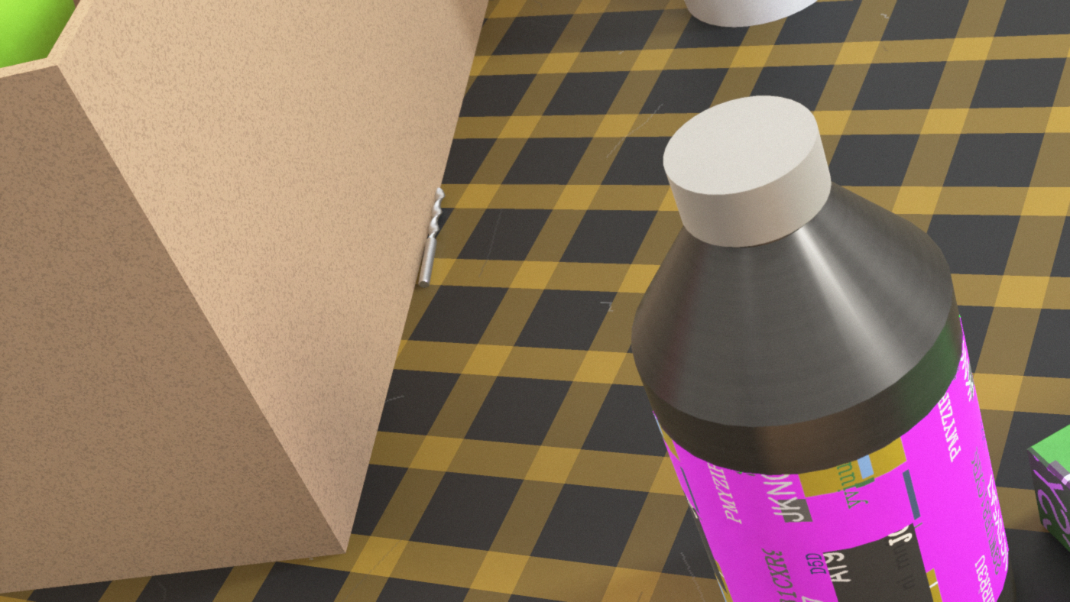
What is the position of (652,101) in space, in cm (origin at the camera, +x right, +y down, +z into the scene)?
(4.2, -7.1, 59.7)

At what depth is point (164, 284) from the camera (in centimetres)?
41.4

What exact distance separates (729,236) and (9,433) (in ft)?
0.766

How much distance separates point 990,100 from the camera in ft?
1.765

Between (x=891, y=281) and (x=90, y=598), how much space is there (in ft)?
0.910

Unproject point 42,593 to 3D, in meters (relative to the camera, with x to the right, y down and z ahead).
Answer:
(-0.147, 0.087, 0.504)

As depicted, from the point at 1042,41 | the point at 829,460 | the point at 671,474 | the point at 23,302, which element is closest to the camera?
the point at 829,460

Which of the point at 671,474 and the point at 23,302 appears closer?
the point at 23,302

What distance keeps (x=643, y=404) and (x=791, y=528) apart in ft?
0.469

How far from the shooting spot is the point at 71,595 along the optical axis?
500 mm

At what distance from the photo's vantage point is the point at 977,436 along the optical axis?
0.355m

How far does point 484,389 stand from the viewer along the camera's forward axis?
0.511 meters

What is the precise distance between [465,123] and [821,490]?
31.9cm

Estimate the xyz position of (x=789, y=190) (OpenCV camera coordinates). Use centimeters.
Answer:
(4.7, -2.0, 31.2)

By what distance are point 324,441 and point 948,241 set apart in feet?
0.625

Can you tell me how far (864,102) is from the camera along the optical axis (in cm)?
55.8

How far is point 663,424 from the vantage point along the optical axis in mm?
350

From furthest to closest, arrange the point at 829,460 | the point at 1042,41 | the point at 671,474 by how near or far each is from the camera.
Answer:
the point at 1042,41 > the point at 671,474 > the point at 829,460

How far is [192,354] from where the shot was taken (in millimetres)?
429

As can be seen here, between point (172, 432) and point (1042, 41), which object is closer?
point (172, 432)

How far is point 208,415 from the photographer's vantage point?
44.4 centimetres

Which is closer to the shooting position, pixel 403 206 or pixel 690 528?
pixel 690 528

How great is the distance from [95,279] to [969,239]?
0.813ft
